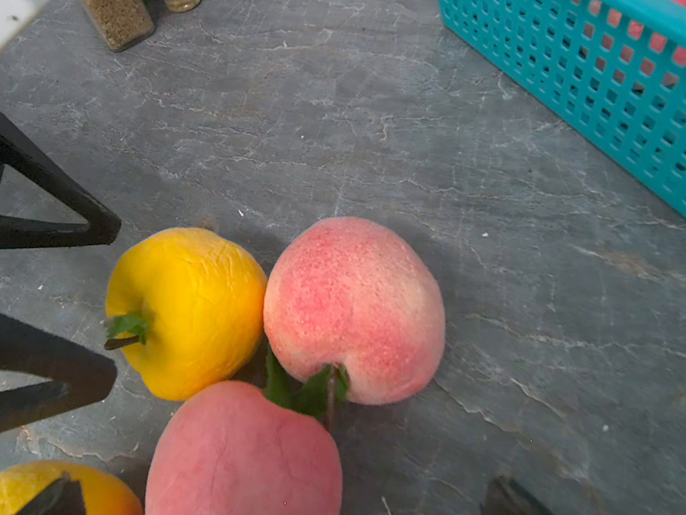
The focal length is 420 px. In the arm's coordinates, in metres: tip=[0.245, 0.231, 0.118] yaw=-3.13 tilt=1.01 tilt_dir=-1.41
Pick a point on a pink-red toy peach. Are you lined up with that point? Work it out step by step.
Pink-red toy peach: pixel (352, 302)
Going straight down, the gripper lands at: (328, 462)
Error right in the image ~ 0.015 m
Error up in the image ~ 0.049 m
Image right, in the arm's axes = (cos(yaw), sin(yaw)) = (cos(-3.13), sin(-3.13)) = (-1.000, -0.012)
Image up, in the arm's axes = (-sin(yaw), cos(yaw)) = (0.012, -1.000)
Move = error right * image right + error up * image up = 0.015 * (-1.000, -0.012) + 0.049 * (0.012, -1.000) = (-0.014, -0.049) m
Target = tip + move = (0.245, 0.231) + (-0.014, -0.049) = (0.231, 0.182) m
Length of the move = sqrt((-0.014)**2 + (-0.049)**2) = 0.051 m
Lined up (within 0.02 m)? 0.051 >= 0.02, so no
